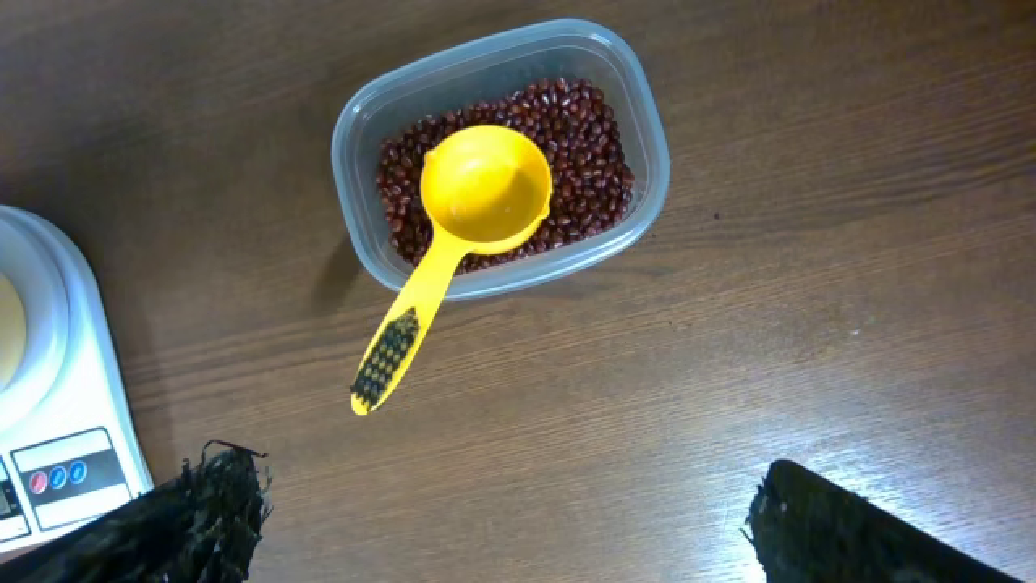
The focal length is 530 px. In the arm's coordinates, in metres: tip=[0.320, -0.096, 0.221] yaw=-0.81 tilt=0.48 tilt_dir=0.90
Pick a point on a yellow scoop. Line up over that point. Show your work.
Yellow scoop: pixel (488, 169)
Where the gripper would land: (542, 365)
Gap right in the picture ≈ -0.027 m
Gap up in the picture ≈ 0.106 m
Picture right, in the arm's axes = (cos(yaw), sin(yaw)) = (cos(-0.81), sin(-0.81)) = (0.689, -0.724)
Picture up, in the arm's axes = (-sin(yaw), cos(yaw)) = (0.724, 0.689)
Move = gap right * picture right + gap up * picture up = -0.027 * (0.689, -0.724) + 0.106 * (0.724, 0.689) = (0.058, 0.093) m
Target = tip + move = (0.320, -0.096) + (0.058, 0.093) = (0.378, -0.003) m
Length of the move = sqrt(0.058^2 + 0.093^2) = 0.110 m
Lined up before the move (within 0.02 m)? 0.110 >= 0.02, so no
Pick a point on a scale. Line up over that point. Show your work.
Scale: pixel (73, 468)
Where the gripper would land: (542, 365)
Gap right in the picture ≈ -0.297 m
Gap up in the picture ≈ -0.068 m
Picture right, in the arm's axes = (cos(yaw), sin(yaw)) = (cos(-0.81), sin(-0.81)) = (0.689, -0.724)
Picture up, in the arm's axes = (-sin(yaw), cos(yaw)) = (0.724, 0.689)
Move = gap right * picture right + gap up * picture up = -0.297 * (0.689, -0.724) + (-0.068) * (0.724, 0.689) = (-0.254, 0.168) m
Target = tip + move = (0.320, -0.096) + (-0.254, 0.168) = (0.066, 0.072) m
Length of the move = sqrt((-0.254)^2 + 0.168^2) = 0.305 m
Lined up before the move (within 0.02 m)? 0.305 >= 0.02, so no
